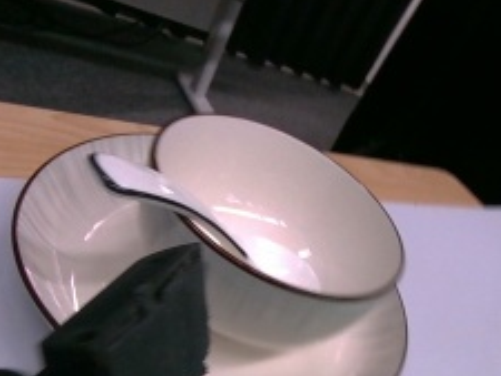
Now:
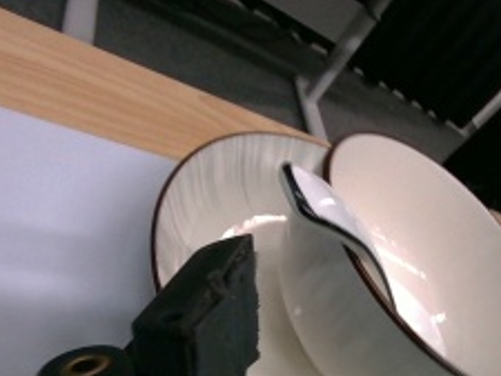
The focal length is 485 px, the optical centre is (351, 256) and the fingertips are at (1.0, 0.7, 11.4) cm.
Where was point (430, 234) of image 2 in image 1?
[282, 189]
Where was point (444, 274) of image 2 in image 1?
[302, 218]
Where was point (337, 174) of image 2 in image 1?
[165, 155]
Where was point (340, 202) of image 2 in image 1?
[158, 176]
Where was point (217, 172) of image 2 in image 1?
[72, 180]
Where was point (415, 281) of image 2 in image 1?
[275, 230]
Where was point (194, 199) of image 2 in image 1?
[54, 207]
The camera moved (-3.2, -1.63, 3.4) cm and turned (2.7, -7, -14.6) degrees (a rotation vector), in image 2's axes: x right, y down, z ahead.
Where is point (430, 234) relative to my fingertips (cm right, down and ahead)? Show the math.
In image 1: (282, 189)
Lens distortion: small
Corrected for the turn = (282, 189) rotated by (-2.7, 7, 14.6) degrees = (357, 205)
Disparity in x = 357 - 430 = -73 px
Pixels from centre = 357 - 351 = 6 px
Depth = (focal length * move right - pixels from centre * move ahead) / disparity = (485 * (-3.2) - 6 * 3.4) / (-73) = (-1552 - 20.4) / (-73) = -1572.4 / (-73) = 21.5 cm
Right of the camera = (x - centre x) * depth / focal length = (430 - 351) * 21.5 / 485 = 3.5 cm
Down from the camera = (y - centre y) * depth / focal length = (234 - 256) * 21.5 / 485 = -1.0 cm
Offset = (right, down, depth) - fingertips = (3.5, -1.0, 21.5) - (1.0, 0.7, 11.4) = (2.5, -1.7, 10.1) cm
Between the fingers? no
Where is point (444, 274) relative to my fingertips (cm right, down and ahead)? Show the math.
In image 1: (302, 218)
Lens distortion: small
Corrected for the turn = (302, 218) rotated by (-2.7, 7, 14.6) degrees = (369, 237)
Disparity in x = 369 - 444 = -75 px
Pixels from centre = 369 - 351 = 18 px
Depth = (focal length * move right - pixels from centre * move ahead) / disparity = (485 * (-3.2) - 18 * 3.4) / (-75) = (-1552 - 61.2) / (-75) = -1613.2 / (-75) = 21.5 cm
Right of the camera = (x - centre x) * depth / focal length = (444 - 351) * 21.5 / 485 = 4.1 cm
Down from the camera = (y - centre y) * depth / focal length = (274 - 256) * 21.5 / 485 = 0.8 cm
Offset = (right, down, depth) - fingertips = (4.1, 0.8, 21.5) - (1.0, 0.7, 11.4) = (3.1, 0.1, 10.1) cm
Between the fingers? no
